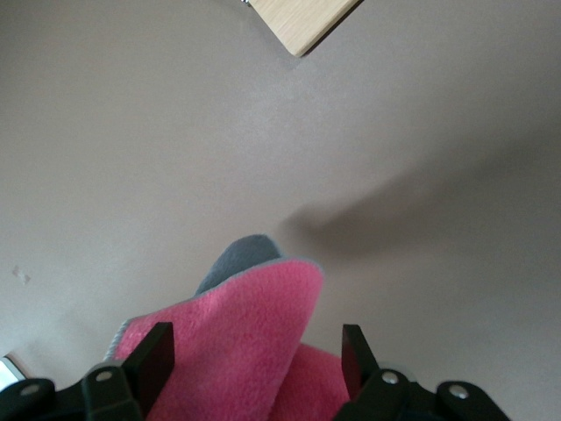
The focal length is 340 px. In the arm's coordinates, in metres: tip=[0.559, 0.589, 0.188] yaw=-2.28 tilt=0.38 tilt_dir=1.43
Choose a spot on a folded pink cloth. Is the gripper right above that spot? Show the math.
Folded pink cloth: pixel (237, 342)
Spot straight below the gripper: (260, 335)
Error right in the picture ≈ -0.004 m
Error up in the picture ≈ 0.009 m (as if seen from straight overhead; perspective puts the point's pixel below the landing spot)
Picture right, in the arm's axes = (cos(yaw), sin(yaw)) = (cos(-2.28), sin(-2.28)) = (-0.651, -0.759)
Picture up, in the arm's axes = (-sin(yaw), cos(yaw)) = (0.759, -0.651)
Move = error right × picture right + error up × picture up = -0.004 × (-0.651, -0.759) + 0.009 × (0.759, -0.651) = (0.009, -0.003) m
Goal = tip + move = (0.559, 0.589) + (0.009, -0.003) = (0.568, 0.586) m
Length of the move = √(0.009² + (-0.003)²) = 0.009 m
Lined up (within 0.02 m)? 0.009 < 0.02, so yes
